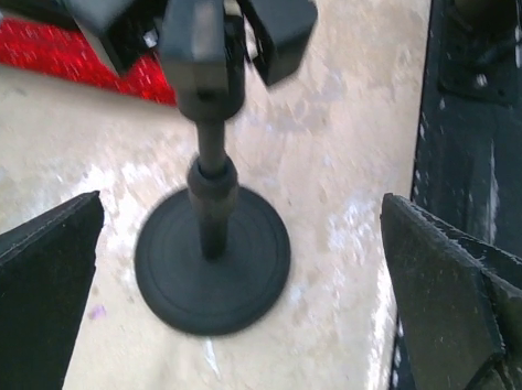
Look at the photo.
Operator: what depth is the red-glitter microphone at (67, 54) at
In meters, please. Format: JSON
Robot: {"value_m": 0.371}
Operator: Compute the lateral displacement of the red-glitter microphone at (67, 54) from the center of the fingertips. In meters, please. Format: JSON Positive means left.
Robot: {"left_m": 0.147}
